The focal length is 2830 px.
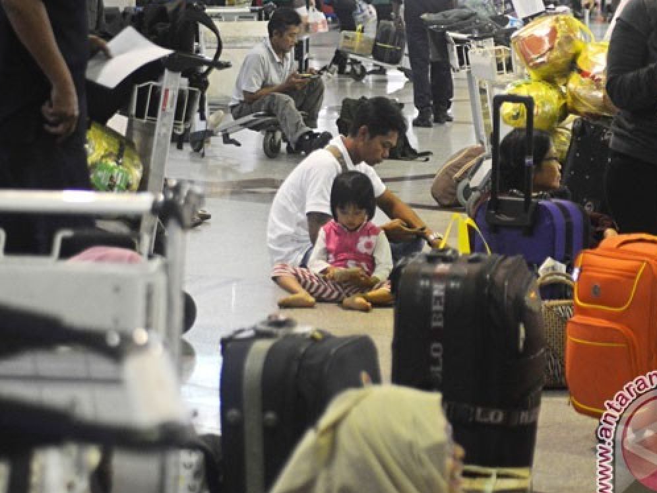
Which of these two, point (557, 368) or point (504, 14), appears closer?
point (557, 368)

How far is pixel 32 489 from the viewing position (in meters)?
3.61

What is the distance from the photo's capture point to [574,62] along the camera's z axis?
14862mm

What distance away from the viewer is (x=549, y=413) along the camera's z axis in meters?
9.18

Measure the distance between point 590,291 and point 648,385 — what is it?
337 mm

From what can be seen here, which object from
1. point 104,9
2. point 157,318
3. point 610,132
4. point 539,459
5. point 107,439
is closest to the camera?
point 107,439

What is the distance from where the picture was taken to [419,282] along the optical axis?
7041mm

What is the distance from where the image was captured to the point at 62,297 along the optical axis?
4.40m

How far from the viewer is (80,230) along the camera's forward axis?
6.59 m

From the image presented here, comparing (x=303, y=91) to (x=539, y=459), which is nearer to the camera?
(x=539, y=459)

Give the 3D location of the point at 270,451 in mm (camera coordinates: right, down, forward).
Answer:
(-118, 418, 5770)

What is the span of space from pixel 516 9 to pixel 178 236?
13523mm

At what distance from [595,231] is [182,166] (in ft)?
28.8

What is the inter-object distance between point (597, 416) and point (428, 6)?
17.5m

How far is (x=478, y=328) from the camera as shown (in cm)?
690

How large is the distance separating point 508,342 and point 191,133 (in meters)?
14.5

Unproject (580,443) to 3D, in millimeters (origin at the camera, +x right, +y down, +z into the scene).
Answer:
(765, 598, 8581)

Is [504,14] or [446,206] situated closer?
[446,206]

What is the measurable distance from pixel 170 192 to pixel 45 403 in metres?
1.25

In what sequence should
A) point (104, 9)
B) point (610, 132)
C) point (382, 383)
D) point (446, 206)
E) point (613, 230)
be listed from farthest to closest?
1. point (104, 9)
2. point (446, 206)
3. point (610, 132)
4. point (613, 230)
5. point (382, 383)

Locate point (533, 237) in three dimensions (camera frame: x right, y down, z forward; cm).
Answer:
(73, -3, 1011)

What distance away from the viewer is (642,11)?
8.93 meters

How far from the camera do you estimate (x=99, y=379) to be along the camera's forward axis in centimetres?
368
